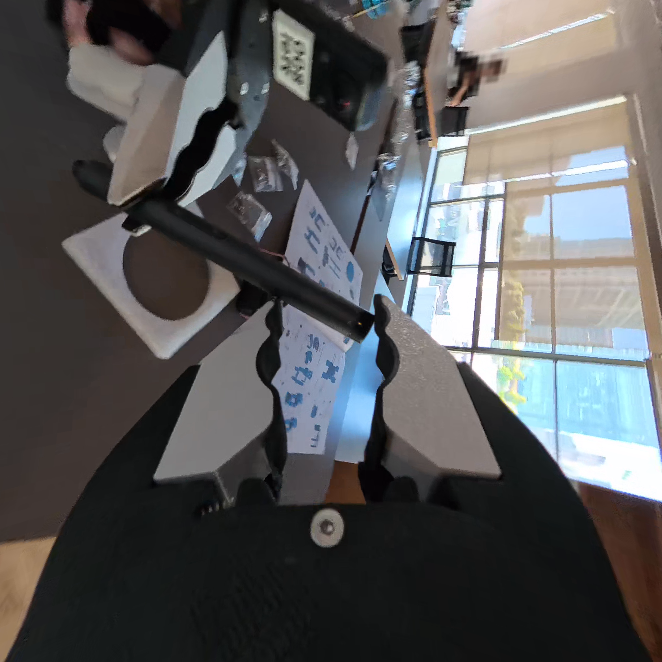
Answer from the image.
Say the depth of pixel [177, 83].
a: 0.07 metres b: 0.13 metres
b
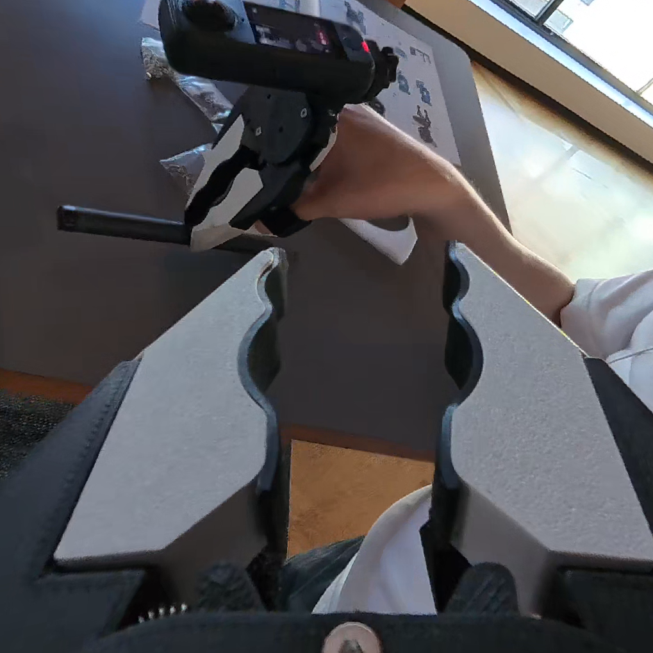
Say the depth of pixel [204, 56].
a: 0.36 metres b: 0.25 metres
b
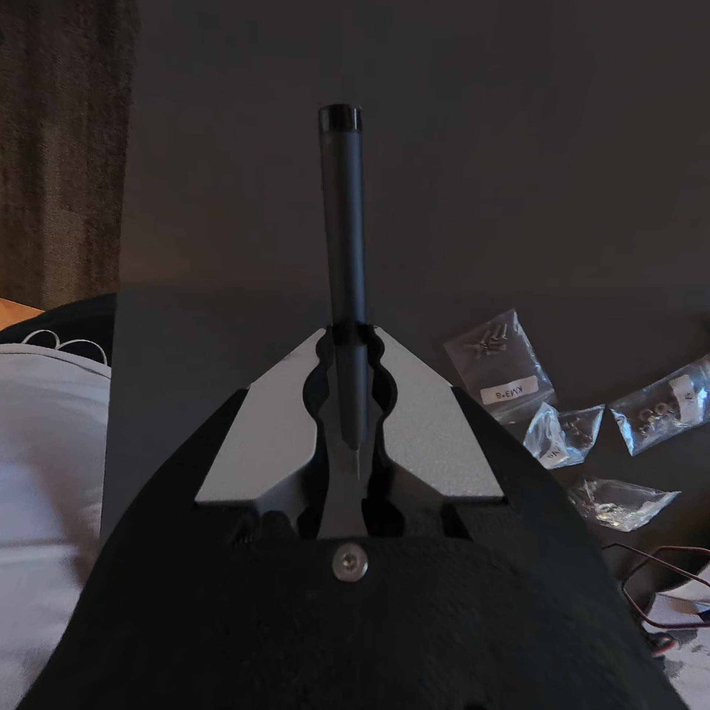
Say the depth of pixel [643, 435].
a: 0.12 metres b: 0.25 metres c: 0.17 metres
c
